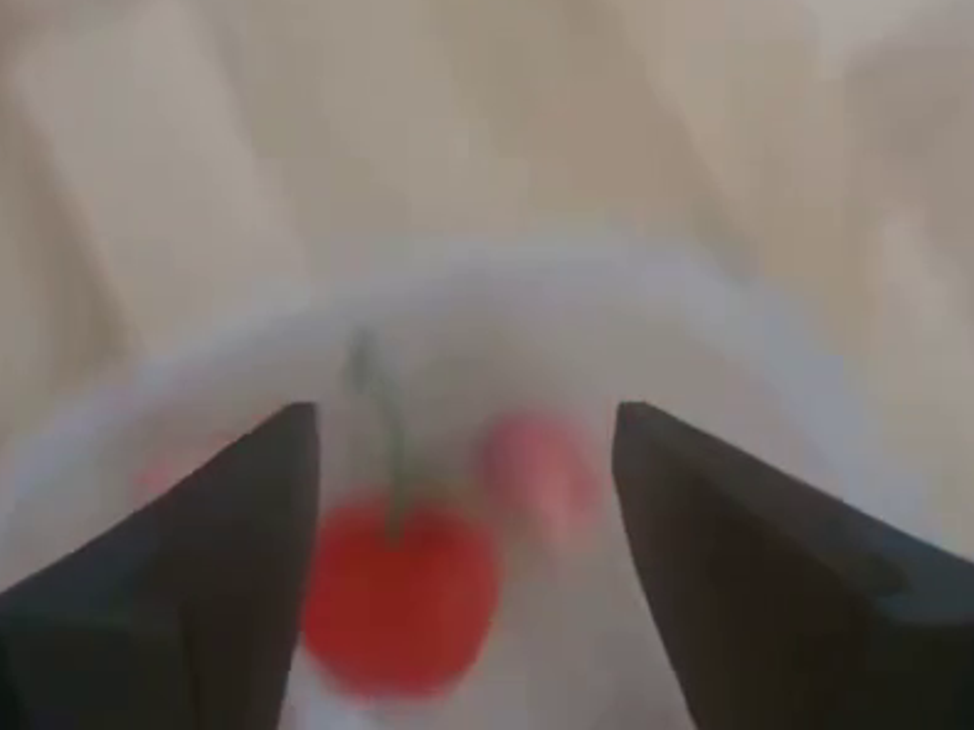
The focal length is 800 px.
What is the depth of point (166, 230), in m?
0.183
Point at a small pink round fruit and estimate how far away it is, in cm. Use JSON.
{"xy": [538, 474], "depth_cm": 18.4}
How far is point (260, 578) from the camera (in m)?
0.074
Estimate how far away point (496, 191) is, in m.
0.192
